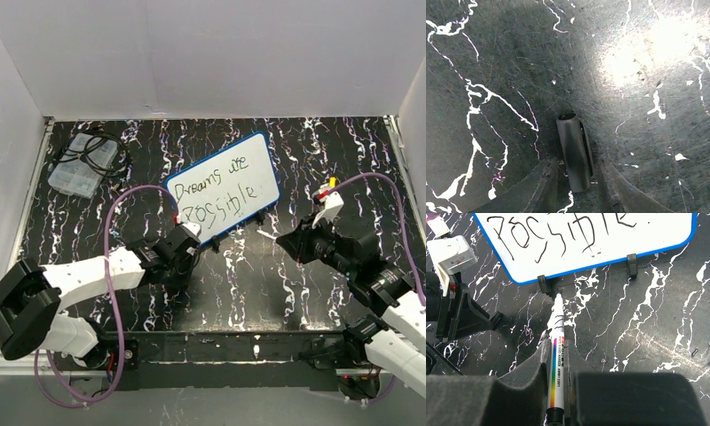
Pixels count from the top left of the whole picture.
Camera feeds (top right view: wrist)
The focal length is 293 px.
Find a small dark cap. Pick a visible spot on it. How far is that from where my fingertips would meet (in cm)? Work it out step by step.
Where the fingertips would meet: at (576, 165), depth ≈ 14.9 cm
Small dark cap: at (575, 151), depth ≈ 14.6 cm
Ahead = object depth - fingertip depth = 14.6 - 14.9 = -0.3 cm
Right of the fingertips ≈ 0.0 cm
Down from the fingertips ≈ -0.7 cm
Straight-line distance = sqrt(ahead^2 + right^2 + down^2) = sqrt((-0.3)^2 + 0.0^2 + (-0.7)^2) = 0.8 cm
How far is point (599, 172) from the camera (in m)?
0.146
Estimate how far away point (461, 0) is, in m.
0.122
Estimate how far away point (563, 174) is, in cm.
16.1
